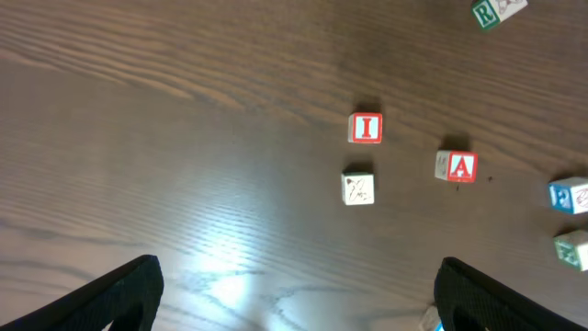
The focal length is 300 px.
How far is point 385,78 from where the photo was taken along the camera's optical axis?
0.330 m

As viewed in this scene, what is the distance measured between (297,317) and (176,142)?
0.252 metres

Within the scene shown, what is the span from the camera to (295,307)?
0.358m

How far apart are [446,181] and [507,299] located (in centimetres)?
29.9

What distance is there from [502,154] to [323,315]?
0.278 m

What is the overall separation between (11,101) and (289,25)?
33.4cm

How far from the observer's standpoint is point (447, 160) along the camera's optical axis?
0.309 m

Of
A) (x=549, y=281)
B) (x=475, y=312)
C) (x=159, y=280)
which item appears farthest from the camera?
(x=549, y=281)

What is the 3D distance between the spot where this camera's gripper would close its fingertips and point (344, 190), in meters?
0.225

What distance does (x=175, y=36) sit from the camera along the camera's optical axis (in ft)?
1.087

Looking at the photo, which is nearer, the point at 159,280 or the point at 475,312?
the point at 475,312

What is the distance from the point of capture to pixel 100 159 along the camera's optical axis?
347mm

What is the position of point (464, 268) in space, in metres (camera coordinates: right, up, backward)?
(0.047, -0.029, -0.083)

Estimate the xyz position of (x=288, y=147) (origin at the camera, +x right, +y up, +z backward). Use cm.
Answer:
(-0.8, 2.0, -34.0)

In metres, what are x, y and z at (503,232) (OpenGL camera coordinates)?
(0.240, -0.077, -0.342)

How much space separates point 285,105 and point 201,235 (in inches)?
7.14

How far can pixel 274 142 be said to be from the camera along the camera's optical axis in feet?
1.114

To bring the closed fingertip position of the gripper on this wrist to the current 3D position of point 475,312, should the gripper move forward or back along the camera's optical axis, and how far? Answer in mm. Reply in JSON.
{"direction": "back", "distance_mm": 20}

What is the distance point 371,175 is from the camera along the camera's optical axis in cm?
30.9

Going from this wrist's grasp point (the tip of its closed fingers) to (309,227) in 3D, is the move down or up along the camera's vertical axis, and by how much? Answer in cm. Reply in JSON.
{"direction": "down", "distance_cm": 3.8}

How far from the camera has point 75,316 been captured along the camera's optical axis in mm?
60

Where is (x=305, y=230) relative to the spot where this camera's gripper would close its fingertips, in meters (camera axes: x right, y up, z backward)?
(0.011, -0.042, -0.253)

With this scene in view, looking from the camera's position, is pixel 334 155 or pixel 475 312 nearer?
pixel 475 312

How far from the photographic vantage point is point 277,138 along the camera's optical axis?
33.9cm

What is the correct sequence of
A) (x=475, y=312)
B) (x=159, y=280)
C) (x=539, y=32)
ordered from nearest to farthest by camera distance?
(x=475, y=312) < (x=159, y=280) < (x=539, y=32)

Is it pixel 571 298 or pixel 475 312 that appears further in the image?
pixel 571 298

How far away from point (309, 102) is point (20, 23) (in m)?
0.338
